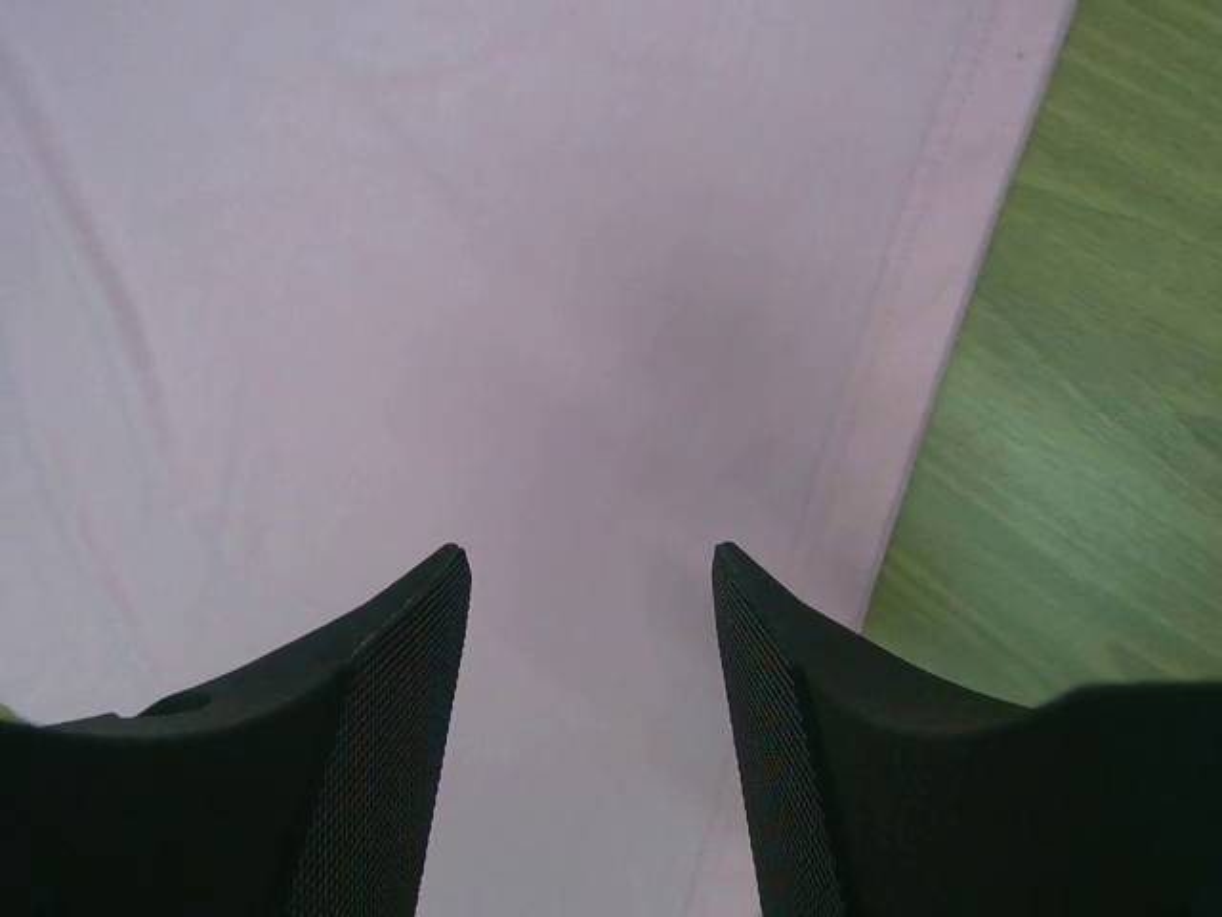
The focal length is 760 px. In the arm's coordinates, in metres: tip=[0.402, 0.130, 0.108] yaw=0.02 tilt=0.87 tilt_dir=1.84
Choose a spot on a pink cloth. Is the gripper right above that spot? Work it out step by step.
Pink cloth: at (579, 291)
Where the gripper would land: (681, 515)
Error right in the picture ≈ -0.032 m
Error up in the picture ≈ 0.071 m
Picture right, in the arm's axes = (cos(yaw), sin(yaw)) = (cos(0.02), sin(0.02)) = (1.000, 0.020)
Picture up, in the arm's axes = (-sin(yaw), cos(yaw)) = (-0.020, 1.000)
Move = error right · picture right + error up · picture up = -0.032 · (1.000, 0.020) + 0.071 · (-0.020, 1.000) = (-0.033, 0.070) m
New position = tip + move = (0.402, 0.130) + (-0.033, 0.070) = (0.369, 0.200) m
Length of the move = √((-0.033)² + 0.070²) = 0.077 m
Lined up (within 0.02 m)? 0.077 ≥ 0.02, so no
